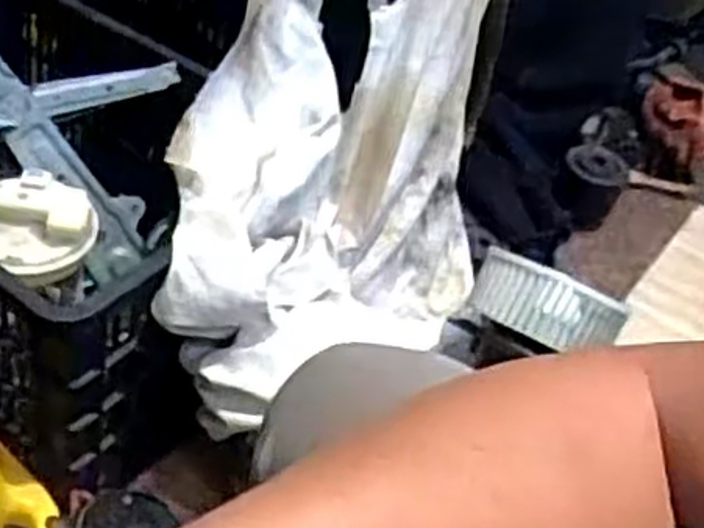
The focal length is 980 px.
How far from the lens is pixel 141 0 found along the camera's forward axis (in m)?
1.18

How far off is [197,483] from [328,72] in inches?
16.03

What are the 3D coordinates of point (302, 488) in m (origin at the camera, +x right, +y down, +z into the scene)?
(-0.018, 0.072, 0.327)

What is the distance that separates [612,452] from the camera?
348 millimetres

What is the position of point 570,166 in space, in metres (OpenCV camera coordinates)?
(0.269, -0.130, 1.368)

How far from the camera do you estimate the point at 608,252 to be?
1.33 meters

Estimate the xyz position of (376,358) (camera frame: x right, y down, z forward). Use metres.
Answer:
(0.008, 0.043, 0.473)

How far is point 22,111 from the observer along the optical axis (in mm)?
857

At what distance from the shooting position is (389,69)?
100.4 cm

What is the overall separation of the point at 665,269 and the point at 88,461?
0.81 m

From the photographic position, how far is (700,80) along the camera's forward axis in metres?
1.64

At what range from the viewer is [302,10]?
0.93 m

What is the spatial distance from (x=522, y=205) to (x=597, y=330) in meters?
0.28

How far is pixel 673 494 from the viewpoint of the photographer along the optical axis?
13.78 inches

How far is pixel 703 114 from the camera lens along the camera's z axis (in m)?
1.60

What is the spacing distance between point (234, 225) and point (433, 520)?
0.52 m

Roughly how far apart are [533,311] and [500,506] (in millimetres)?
724
